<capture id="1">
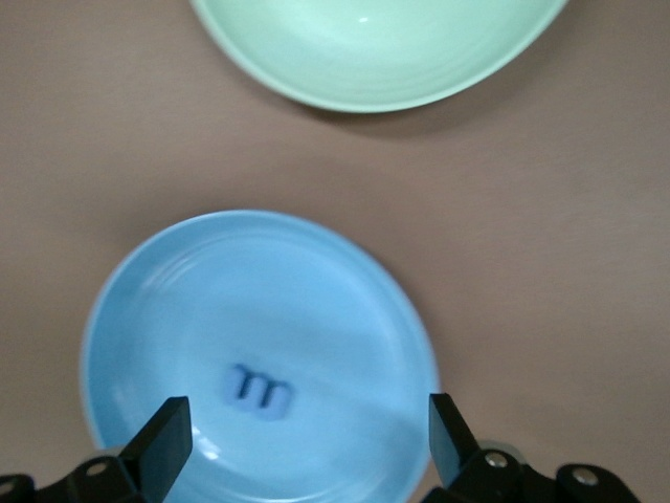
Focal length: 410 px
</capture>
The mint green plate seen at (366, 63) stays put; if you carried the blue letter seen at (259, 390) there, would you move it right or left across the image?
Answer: Right.
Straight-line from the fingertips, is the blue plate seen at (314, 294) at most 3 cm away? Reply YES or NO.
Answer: NO.
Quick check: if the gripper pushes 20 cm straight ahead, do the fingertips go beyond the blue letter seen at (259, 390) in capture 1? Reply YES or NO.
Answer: YES.
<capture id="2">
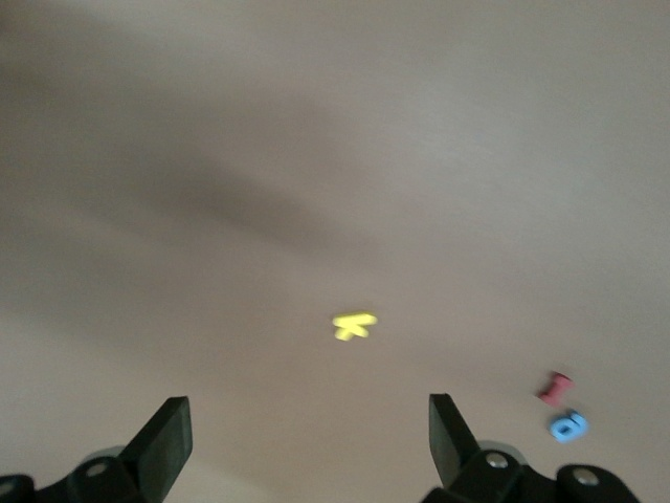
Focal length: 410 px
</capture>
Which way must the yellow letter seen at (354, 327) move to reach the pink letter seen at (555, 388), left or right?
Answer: Right.
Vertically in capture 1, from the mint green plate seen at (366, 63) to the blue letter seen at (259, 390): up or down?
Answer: Down.
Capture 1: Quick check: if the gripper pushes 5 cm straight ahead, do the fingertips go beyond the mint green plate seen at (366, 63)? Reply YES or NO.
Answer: NO.
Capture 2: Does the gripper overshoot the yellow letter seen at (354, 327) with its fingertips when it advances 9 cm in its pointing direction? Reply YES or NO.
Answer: NO.
